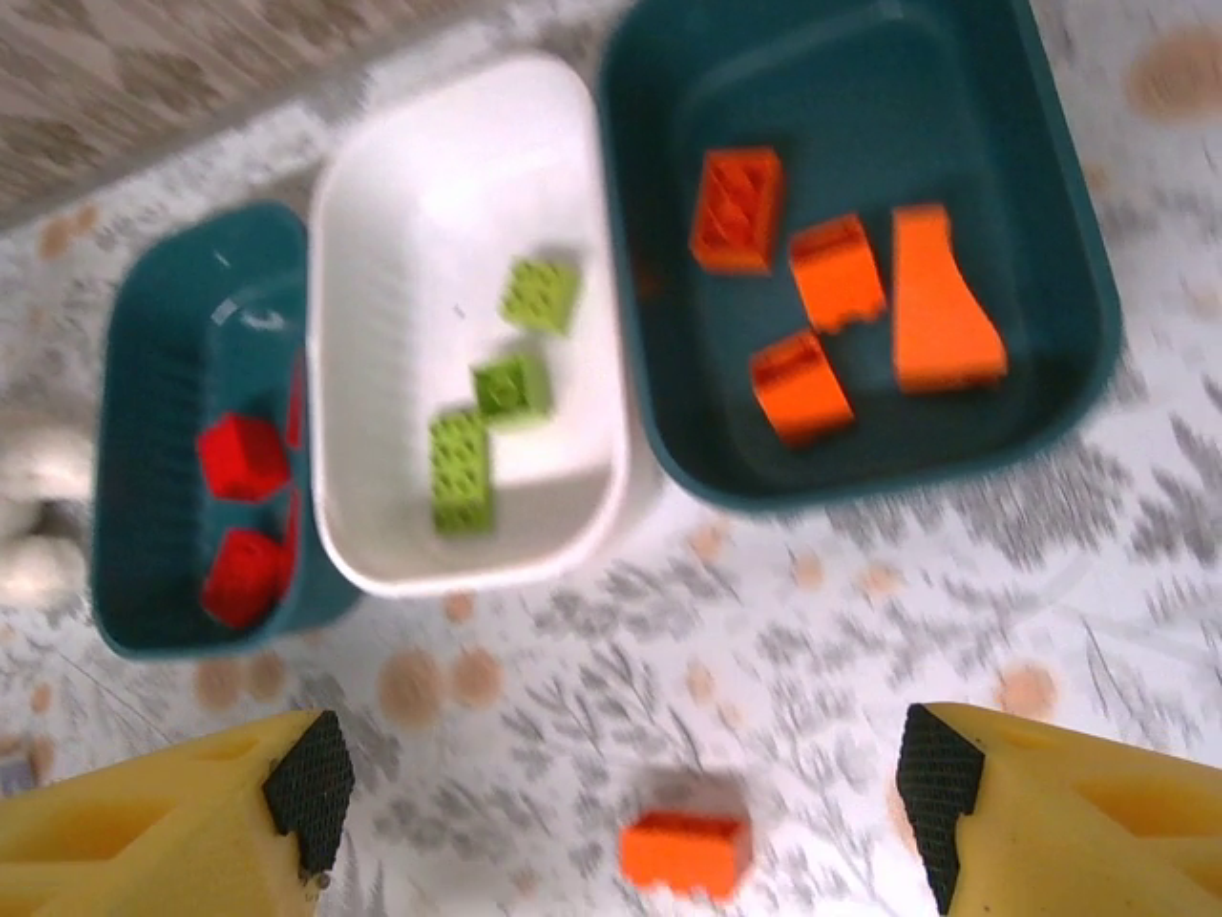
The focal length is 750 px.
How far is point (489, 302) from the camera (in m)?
0.41
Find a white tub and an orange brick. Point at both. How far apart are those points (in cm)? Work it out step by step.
White tub: at (440, 211), depth: about 42.3 cm
Orange brick: at (684, 851), depth: about 29.3 cm
Offset across the image: about 32.2 cm
Depth offset = 42.3 - 29.3 = 13.0 cm
Total distance = sqrt(offset across the image^2 + depth offset^2) = sqrt(32.2^2 + 13.0^2) = 34.7 cm
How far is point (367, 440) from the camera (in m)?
0.38
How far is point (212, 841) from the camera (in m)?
0.06
